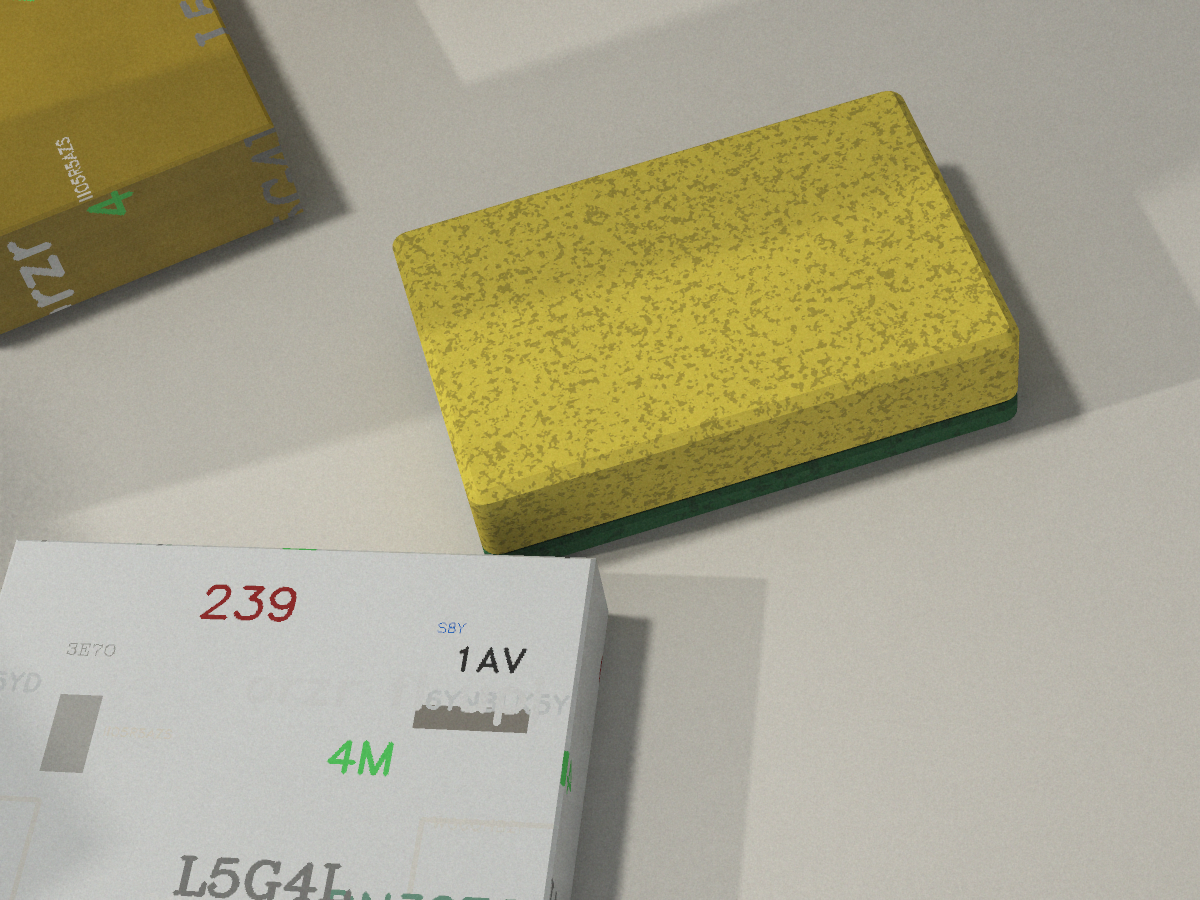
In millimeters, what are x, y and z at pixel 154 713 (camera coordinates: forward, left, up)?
(434, 81, -48)

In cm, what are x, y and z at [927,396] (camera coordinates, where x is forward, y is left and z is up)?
(45.8, -6.3, 1.0)

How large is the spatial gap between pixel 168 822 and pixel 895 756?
0.429 feet

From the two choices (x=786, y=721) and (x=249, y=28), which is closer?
(x=786, y=721)

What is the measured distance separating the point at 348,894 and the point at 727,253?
14.8 centimetres

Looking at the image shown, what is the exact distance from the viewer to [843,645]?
449mm

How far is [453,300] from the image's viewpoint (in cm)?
47.3

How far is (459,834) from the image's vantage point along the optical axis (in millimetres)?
412

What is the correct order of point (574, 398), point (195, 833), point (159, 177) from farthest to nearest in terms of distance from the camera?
point (159, 177) → point (574, 398) → point (195, 833)

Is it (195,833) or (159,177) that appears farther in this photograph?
(159,177)

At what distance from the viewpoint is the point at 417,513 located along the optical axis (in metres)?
0.478

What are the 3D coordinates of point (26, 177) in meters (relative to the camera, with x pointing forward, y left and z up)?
(0.502, 0.121, 0.057)

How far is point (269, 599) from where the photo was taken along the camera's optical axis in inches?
17.54

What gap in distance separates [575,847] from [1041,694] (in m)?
0.090

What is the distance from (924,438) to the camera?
46.9cm

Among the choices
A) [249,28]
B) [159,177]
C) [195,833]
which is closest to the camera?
[195,833]

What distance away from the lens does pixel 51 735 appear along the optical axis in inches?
17.10

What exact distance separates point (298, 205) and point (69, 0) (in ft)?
0.232

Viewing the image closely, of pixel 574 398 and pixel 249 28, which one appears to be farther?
pixel 249 28

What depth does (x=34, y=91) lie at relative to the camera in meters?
0.517

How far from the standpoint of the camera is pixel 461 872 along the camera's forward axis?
408mm

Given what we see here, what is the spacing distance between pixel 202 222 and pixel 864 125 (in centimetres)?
14.4
